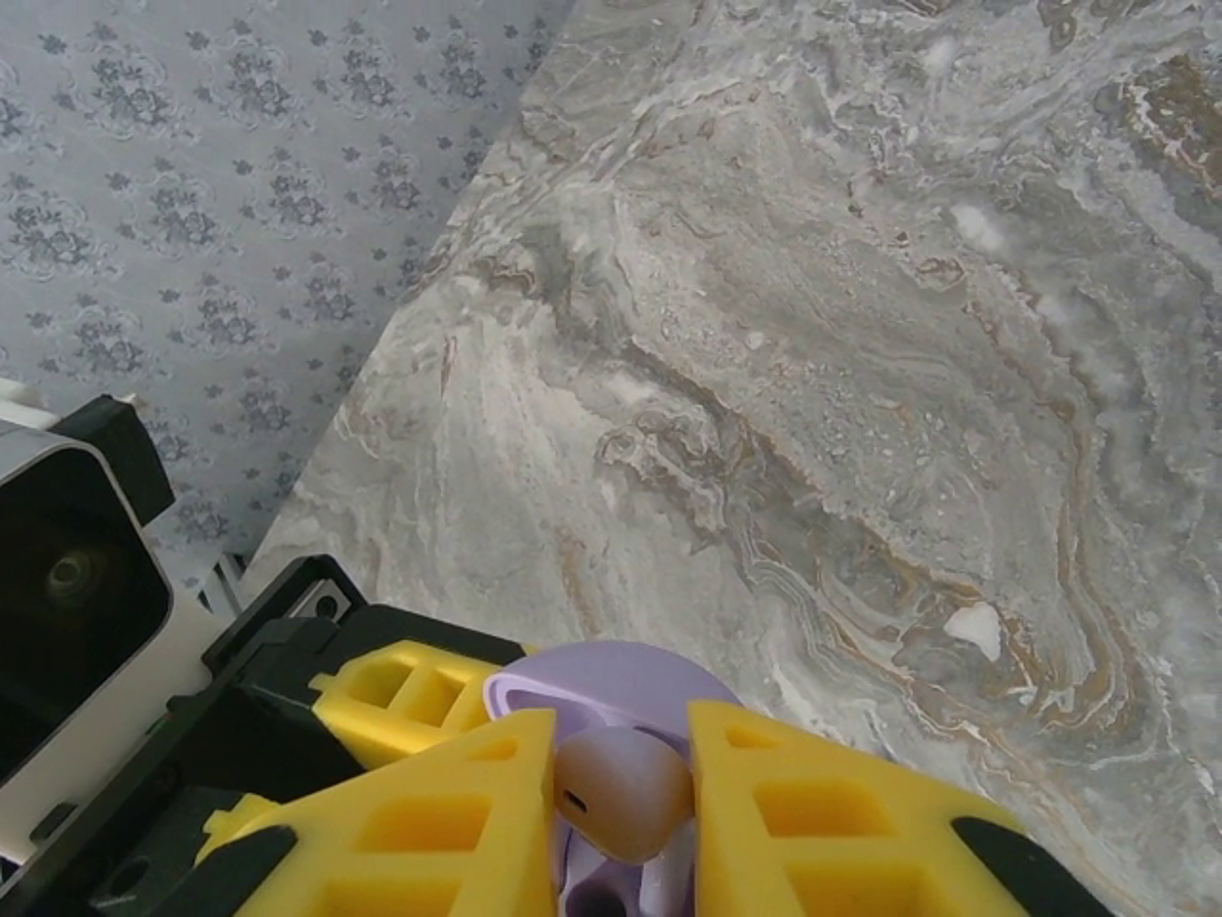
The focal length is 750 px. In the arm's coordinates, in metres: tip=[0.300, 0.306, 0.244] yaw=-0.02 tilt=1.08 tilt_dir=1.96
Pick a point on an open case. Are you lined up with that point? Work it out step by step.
Open case: pixel (608, 681)
Going straight down, the gripper lands at: (622, 741)
Gap right in the picture: about -0.006 m
Gap up in the picture: about 0.009 m
Picture right, in the arm's axes = (cos(yaw), sin(yaw)) = (cos(-0.02), sin(-0.02)) = (1.000, -0.020)
Picture up, in the arm's axes = (-sin(yaw), cos(yaw)) = (0.020, 1.000)
Move = gap right * picture right + gap up * picture up = -0.006 * (1.000, -0.020) + 0.009 * (0.020, 1.000) = (-0.006, 0.009) m
Target = tip + move = (0.300, 0.306) + (-0.006, 0.009) = (0.294, 0.315) m
Distance to move = sqrt((-0.006)^2 + 0.009^2) = 0.011 m
Lined up (within 0.02 m)? 0.011 < 0.02, so yes
